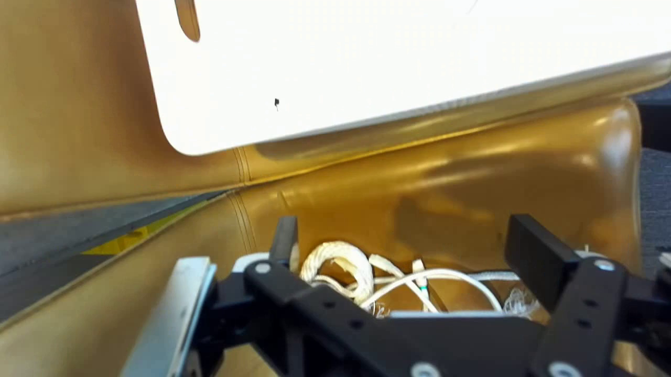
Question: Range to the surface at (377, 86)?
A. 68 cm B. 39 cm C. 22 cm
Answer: B.

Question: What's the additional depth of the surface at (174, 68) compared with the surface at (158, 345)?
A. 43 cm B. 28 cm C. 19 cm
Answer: C.

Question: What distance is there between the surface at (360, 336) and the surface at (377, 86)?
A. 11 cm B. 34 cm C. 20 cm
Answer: B.

